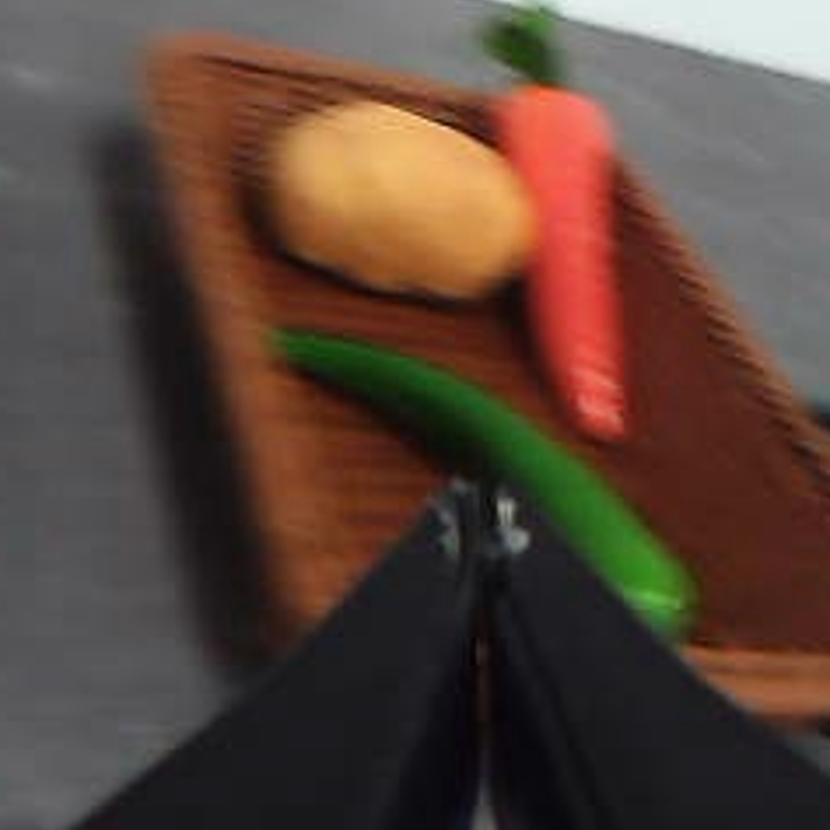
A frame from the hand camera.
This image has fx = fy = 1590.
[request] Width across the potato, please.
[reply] 2.4in
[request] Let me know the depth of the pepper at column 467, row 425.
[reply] 18.4in
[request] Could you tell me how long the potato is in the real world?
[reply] 3.7in
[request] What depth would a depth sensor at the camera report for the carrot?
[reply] 22.7in
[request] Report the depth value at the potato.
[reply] 20.6in
